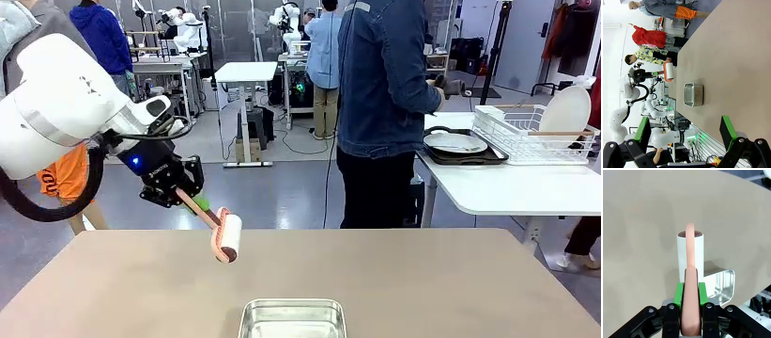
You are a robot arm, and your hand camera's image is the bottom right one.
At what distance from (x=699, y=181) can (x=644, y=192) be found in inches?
7.10

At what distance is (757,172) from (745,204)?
2093 millimetres

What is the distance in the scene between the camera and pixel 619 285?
308mm

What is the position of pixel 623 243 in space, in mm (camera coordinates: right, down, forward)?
(-159, -26, 302)

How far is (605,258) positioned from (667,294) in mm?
208

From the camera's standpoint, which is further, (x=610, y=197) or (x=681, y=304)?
(x=610, y=197)

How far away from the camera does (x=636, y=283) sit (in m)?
0.331

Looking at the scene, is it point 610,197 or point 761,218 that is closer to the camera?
point 610,197

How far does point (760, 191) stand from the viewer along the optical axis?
0.554 meters

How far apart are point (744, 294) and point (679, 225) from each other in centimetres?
46.9

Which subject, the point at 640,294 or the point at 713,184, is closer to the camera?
the point at 640,294

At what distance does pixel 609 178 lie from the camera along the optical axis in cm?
25.4

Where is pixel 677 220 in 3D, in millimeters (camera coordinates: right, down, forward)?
(-27, -94, 365)

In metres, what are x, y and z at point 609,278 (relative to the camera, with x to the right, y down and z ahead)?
(-0.199, 0.061, 0.293)

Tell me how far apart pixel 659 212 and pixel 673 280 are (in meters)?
0.201

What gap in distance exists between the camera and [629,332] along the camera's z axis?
8.0 centimetres

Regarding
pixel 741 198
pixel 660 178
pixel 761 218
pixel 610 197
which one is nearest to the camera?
pixel 610 197

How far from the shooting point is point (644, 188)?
12.00 inches

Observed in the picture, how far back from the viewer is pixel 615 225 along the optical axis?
0.938 feet

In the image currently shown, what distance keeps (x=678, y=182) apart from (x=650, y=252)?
217mm

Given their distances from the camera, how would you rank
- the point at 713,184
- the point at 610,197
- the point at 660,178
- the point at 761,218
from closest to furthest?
the point at 610,197 < the point at 660,178 < the point at 713,184 < the point at 761,218

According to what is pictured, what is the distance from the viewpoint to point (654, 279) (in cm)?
35.6

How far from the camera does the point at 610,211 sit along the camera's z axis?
273mm
